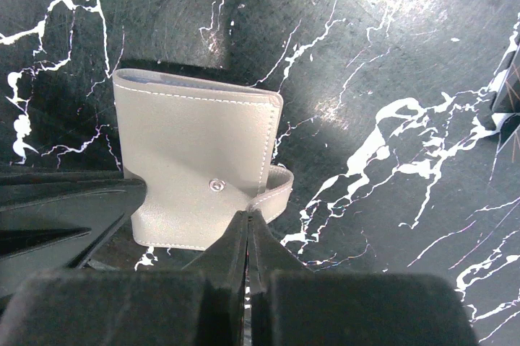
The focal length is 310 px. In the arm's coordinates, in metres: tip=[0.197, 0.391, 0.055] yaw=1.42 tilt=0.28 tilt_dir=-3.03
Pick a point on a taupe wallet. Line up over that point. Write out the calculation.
Taupe wallet: at (196, 124)
Spot straight below the gripper: (250, 190)
Gap right in the image ~ -0.024 m
Gap up in the image ~ 0.038 m
Image right, in the arm's axes = (cos(yaw), sin(yaw)) = (cos(1.42), sin(1.42)) = (0.150, 0.989)
Image up, in the arm's axes = (-sin(yaw), cos(yaw)) = (-0.989, 0.150)
Move = gap right * image right + gap up * image up = -0.024 * (0.150, 0.989) + 0.038 * (-0.989, 0.150) = (-0.041, -0.018) m
Goal = tip + move = (0.197, 0.391) + (-0.041, -0.018) = (0.156, 0.373) m
Distance to move = sqrt((-0.041)**2 + (-0.018)**2) = 0.045 m
Lined up to begin with (within 0.02 m)? 0.045 >= 0.02, so no
